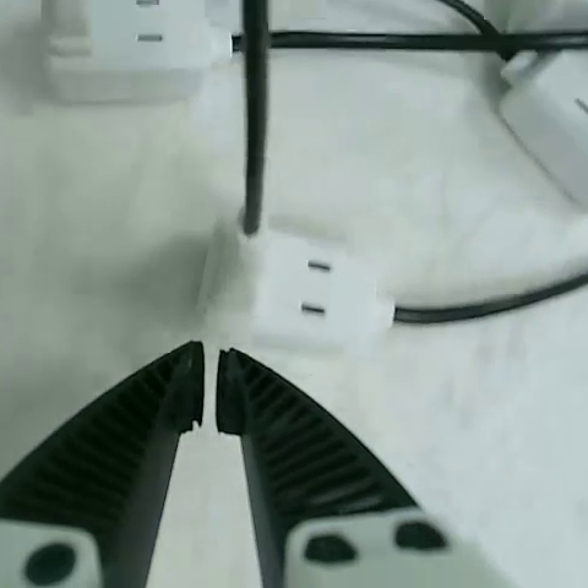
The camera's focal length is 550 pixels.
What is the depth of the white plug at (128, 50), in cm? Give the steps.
Physical span ≈ 5.8 cm
Opposite edges: (47, 50), (230, 50)
Span in pixels = 230 - 47 = 183 px
Distance = focal length · physical span / span in pixels = 550 · 5.8 / 183 = 17.4 cm
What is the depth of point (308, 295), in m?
0.16
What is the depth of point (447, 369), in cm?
17.3
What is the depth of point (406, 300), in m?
0.17
